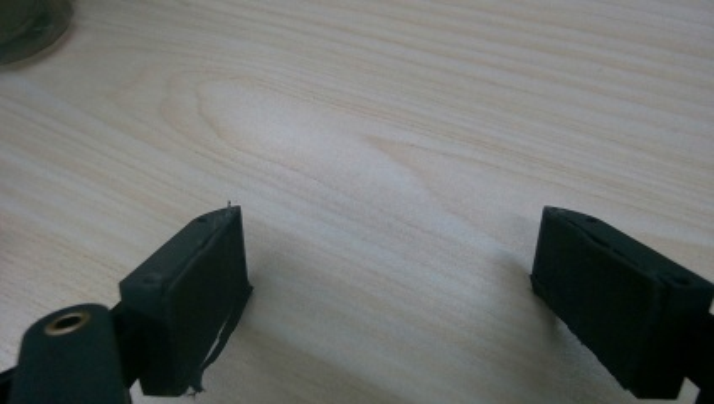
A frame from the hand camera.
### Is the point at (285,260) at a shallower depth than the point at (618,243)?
no

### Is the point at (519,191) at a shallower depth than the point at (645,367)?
no

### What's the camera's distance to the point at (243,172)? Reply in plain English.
The point at (243,172) appears at a camera distance of 4.7 in.

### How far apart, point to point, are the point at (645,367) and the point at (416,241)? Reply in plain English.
The real-world distance between the point at (645,367) and the point at (416,241) is approximately 2.3 in.

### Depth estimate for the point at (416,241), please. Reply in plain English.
The z-distance from the camera to the point at (416,241) is 4.2 in.

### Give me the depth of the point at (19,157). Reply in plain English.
The point at (19,157) lies at roughly 4.9 in from the camera.

